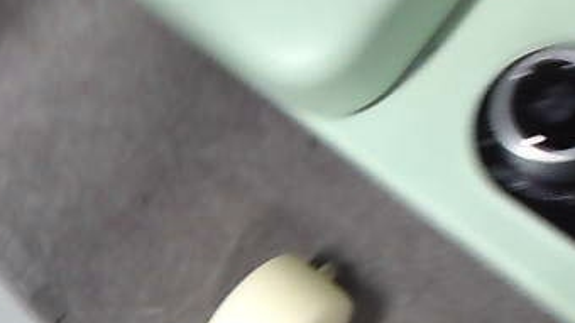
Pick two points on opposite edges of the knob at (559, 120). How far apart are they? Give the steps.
Actual size ≈ 3.7 cm
Edge pixels: (559, 48), (559, 183)
Size in the image = 183 − 48 = 135 px
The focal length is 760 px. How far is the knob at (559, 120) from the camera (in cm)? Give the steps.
Depth = focal length × actual size / size in the image = 760 × 3.7 / 135 = 20.8 cm
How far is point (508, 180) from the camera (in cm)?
22.3
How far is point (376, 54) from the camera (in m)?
0.229
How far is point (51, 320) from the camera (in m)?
0.353
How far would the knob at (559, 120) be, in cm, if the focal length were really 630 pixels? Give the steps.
Depth = focal length × actual size / size in the image = 630 × 3.7 / 135 = 17.3 cm
